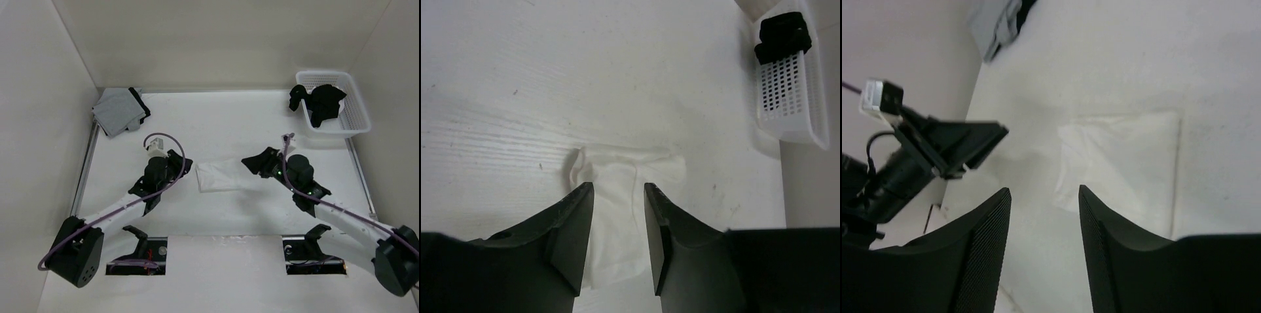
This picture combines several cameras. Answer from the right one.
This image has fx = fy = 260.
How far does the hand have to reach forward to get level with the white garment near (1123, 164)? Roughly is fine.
About 4 inches
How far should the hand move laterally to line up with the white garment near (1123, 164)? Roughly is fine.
3 inches right
